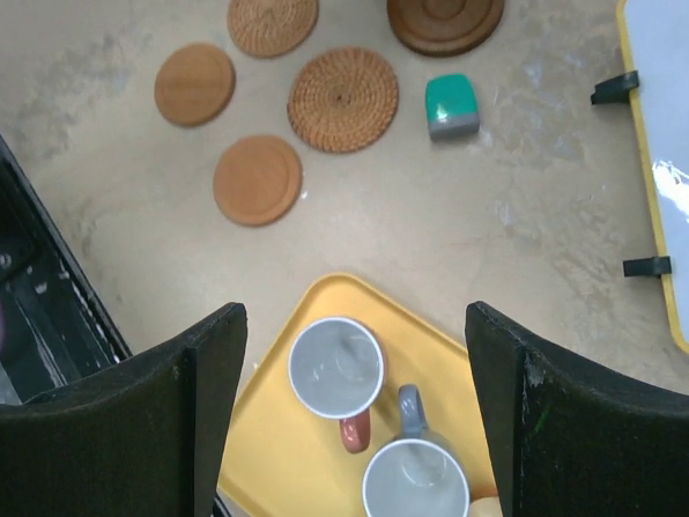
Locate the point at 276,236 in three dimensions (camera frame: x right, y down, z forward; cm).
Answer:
(-6.4, -2.1, 43.4)

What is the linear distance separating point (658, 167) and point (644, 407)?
0.352 m

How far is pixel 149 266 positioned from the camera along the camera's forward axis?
0.461 metres

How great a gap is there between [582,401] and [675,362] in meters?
0.352

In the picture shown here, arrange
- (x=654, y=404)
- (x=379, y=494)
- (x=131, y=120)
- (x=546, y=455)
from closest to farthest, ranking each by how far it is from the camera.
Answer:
(x=654, y=404) < (x=546, y=455) < (x=379, y=494) < (x=131, y=120)

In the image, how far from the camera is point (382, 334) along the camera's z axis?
394 millimetres

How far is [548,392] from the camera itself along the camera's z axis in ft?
0.275

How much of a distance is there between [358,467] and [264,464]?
0.086 metres

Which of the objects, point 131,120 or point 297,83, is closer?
point 297,83

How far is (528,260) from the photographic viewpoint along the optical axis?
37.7 cm

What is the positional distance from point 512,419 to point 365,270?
1.009 feet

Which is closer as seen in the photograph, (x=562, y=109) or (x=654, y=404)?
(x=654, y=404)

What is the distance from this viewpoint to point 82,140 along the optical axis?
505mm

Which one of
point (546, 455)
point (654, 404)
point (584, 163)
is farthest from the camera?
point (584, 163)

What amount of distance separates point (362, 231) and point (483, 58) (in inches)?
7.70

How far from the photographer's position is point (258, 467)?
0.402 m

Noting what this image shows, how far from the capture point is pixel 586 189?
375 millimetres

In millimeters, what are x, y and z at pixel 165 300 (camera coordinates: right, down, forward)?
(-176, 41, 451)

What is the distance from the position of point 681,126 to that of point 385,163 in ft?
0.763

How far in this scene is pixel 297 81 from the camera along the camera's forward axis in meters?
0.449

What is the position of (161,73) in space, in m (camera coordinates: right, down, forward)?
(-0.195, -0.197, 0.487)

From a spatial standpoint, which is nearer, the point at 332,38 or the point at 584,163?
the point at 584,163

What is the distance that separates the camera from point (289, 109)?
0.446m
